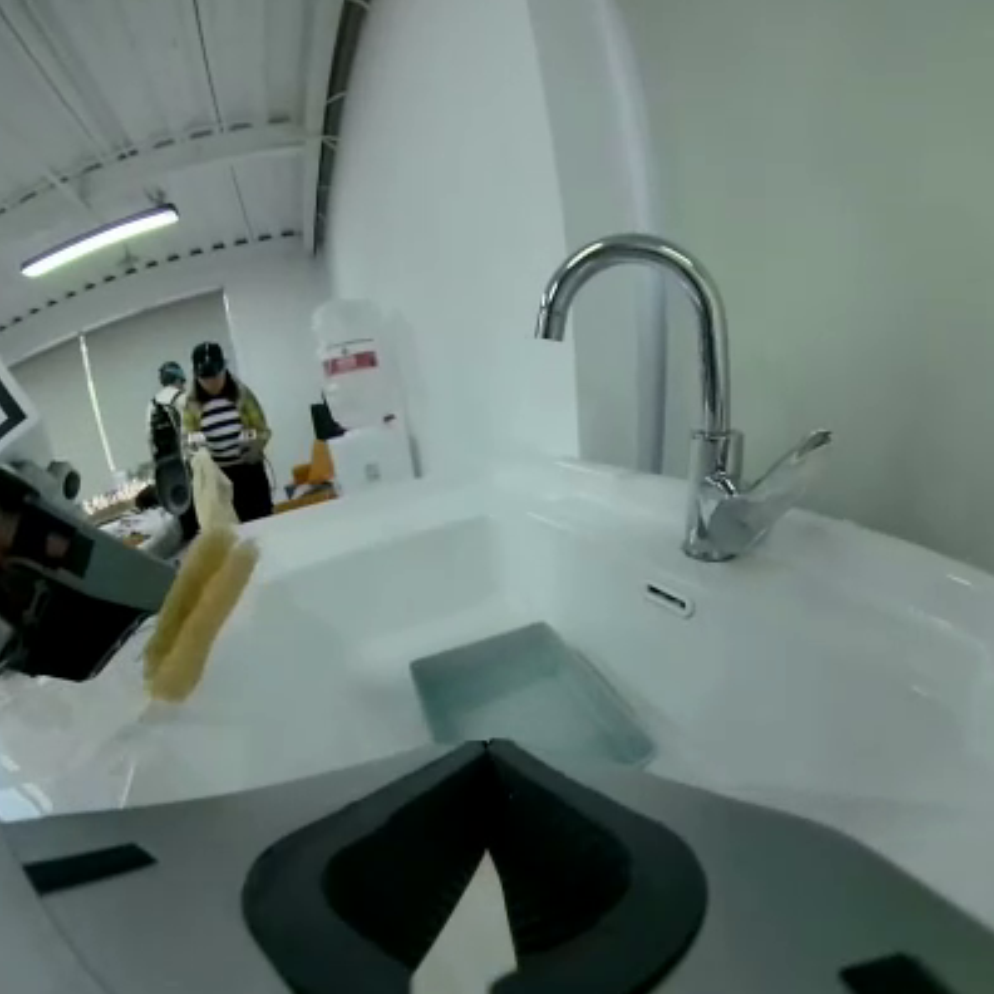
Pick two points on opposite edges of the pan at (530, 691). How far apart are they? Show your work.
Real size ≈ 21.0 cm
Edges: (411, 676), (626, 700)
Apparent size = √((626 − 411)² + (700 − 676)²) = 216 px
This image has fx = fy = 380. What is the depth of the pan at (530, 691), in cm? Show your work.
Depth = focal length × real size ÷ apparent size = 380 × 21.0 ÷ 216 = 36.9 cm
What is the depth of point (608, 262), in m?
0.239
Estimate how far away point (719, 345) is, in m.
0.239
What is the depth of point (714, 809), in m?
0.064
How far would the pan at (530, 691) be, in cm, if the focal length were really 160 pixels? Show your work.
Depth = focal length × real size ÷ apparent size = 160 × 21.0 ÷ 216 = 15.6 cm
